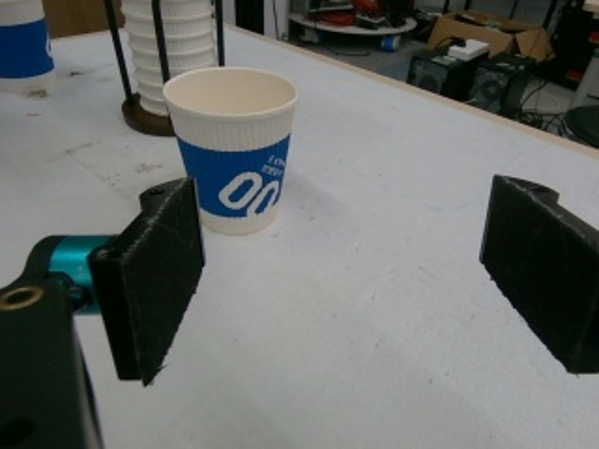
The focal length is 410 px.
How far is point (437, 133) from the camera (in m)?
0.419
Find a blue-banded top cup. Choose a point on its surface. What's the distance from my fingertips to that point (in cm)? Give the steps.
Where the fingertips would meet: at (342, 247), depth ~ 11.2 cm
Blue-banded top cup: at (233, 103), depth ~ 27.8 cm
Ahead = object depth - fingertip depth = 27.8 - 11.2 = 16.6 cm
Right of the fingertips ~ -6.2 cm
Down from the fingertips ~ -8.9 cm
Distance = sqrt(ahead**2 + right**2 + down**2) = sqrt(16.6**2 + (-6.2)**2 + (-8.9)**2) = 19.8 cm
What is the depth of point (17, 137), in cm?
36.3
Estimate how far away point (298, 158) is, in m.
0.364
